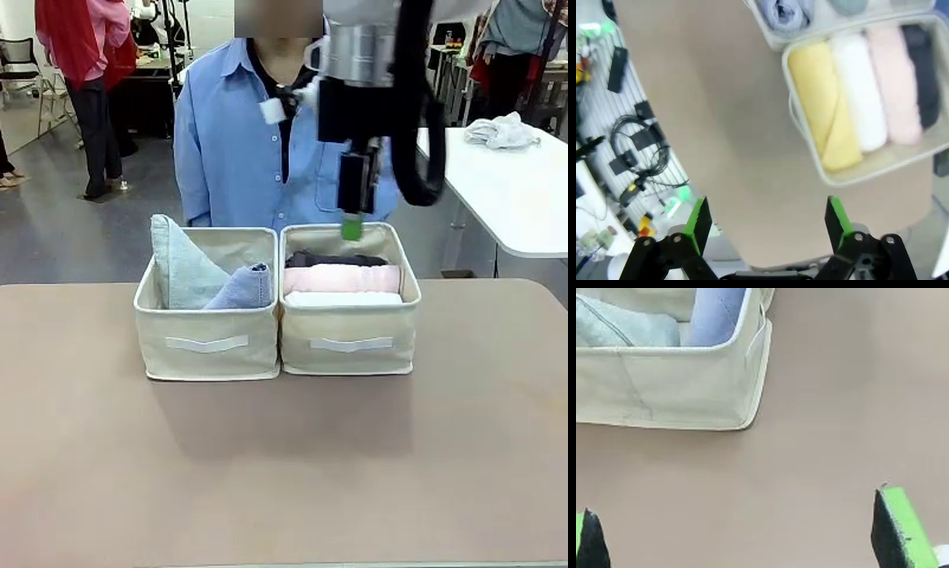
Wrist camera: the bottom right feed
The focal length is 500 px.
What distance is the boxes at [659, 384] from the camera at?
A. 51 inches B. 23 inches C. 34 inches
B
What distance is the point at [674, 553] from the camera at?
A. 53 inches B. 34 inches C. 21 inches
C
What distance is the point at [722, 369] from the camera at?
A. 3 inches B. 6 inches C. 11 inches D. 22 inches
D
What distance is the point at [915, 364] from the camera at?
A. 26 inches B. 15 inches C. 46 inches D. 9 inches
A
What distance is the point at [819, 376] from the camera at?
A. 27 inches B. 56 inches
A
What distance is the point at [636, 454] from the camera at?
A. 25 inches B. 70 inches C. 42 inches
A
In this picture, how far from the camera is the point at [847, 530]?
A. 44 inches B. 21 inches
B
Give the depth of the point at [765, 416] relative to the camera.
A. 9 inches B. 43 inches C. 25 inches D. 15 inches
C
